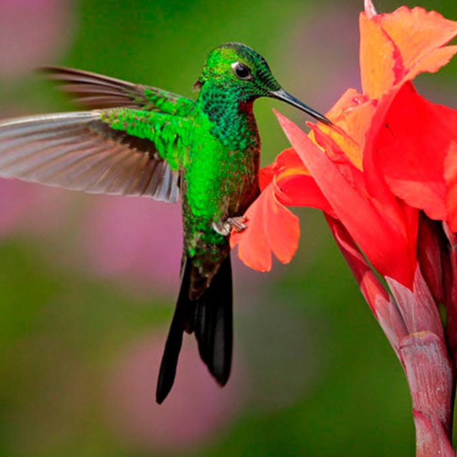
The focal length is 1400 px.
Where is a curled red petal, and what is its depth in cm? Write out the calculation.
Position in the image: (357, 209)
Edges: (277, 113), (413, 281)
Size in the image = √((413 − 277)² + (281 − 113)²) = 216 px
Real size ≈ 5.5 cm
Distance = focal length × real size / size in the image = 1400 × 5.5 / 216 = 35.6 cm
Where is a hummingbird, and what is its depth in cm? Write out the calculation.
Position in the image: (153, 170)
Edges: (45, 71), (237, 231)
Size in the image = √((237 − 45)² + (231 − 71)²) = 250 px
Real size ≈ 8.2 cm
Distance = focal length × real size / size in the image = 1400 × 8.2 / 250 = 45.9 cm
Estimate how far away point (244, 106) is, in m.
0.431
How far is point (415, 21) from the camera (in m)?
0.375
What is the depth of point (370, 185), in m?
0.355
